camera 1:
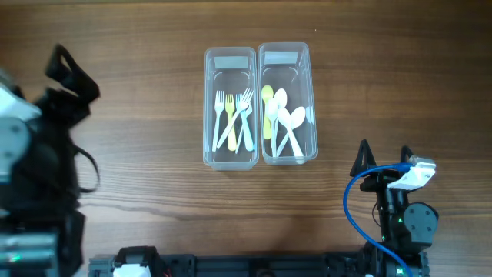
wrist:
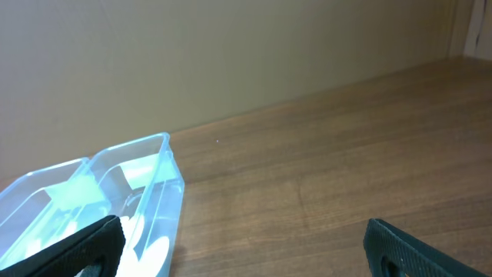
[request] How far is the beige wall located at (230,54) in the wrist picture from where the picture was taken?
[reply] around 570 millimeters
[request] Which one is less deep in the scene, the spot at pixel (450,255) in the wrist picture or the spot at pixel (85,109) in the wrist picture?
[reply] the spot at pixel (450,255) in the wrist picture
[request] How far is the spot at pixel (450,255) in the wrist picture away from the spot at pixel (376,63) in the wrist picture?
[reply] around 487 millimeters
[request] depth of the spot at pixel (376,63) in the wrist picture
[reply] around 603 millimeters
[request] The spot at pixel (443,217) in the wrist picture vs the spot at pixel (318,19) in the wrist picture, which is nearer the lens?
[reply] the spot at pixel (443,217) in the wrist picture
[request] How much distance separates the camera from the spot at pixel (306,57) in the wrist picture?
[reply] around 585 millimeters
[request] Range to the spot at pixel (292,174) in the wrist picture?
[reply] around 389 millimeters
